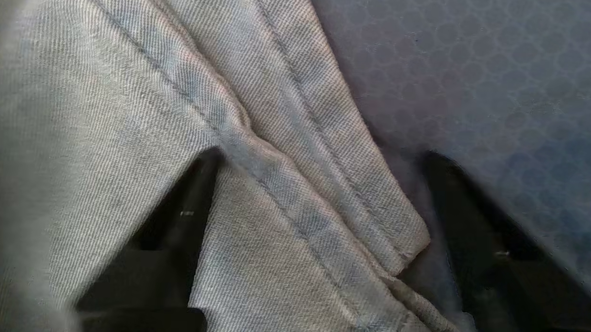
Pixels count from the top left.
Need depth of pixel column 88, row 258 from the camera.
0.136 m

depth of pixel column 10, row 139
0.139 m

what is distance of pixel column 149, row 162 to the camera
0.117 m

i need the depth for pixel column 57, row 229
0.141 m

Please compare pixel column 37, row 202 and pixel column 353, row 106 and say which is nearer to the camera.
Pixel column 353, row 106

